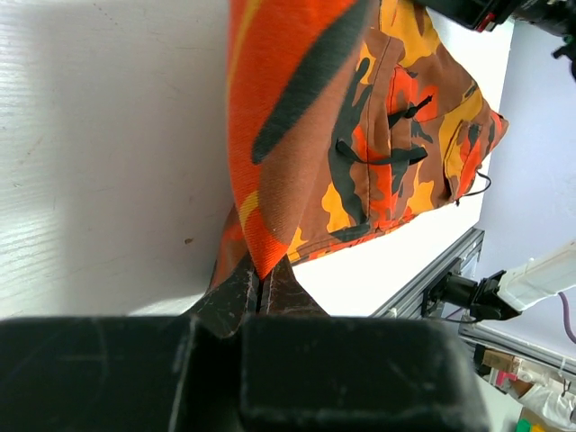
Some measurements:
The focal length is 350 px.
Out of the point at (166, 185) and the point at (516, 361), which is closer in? The point at (166, 185).
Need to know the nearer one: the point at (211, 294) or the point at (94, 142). The point at (211, 294).
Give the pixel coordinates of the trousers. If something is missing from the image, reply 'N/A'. (359, 117)
